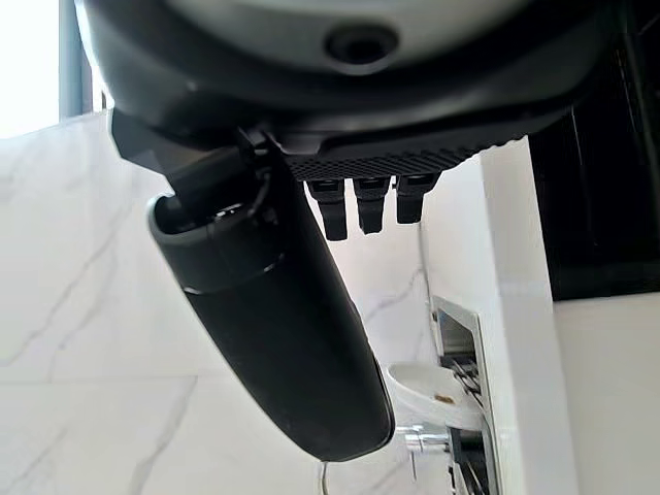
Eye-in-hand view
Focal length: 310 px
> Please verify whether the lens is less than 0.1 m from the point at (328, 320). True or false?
true
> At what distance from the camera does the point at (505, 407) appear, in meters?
About 0.278 m from the camera.
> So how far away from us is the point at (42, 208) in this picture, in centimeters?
It's roughly 94.6 cm from the lens.
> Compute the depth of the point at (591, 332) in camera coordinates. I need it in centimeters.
Close to 25.5 cm.
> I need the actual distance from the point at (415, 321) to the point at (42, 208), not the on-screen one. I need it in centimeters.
I get 115.4 cm.
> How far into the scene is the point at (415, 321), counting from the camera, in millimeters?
Roughly 768 mm.
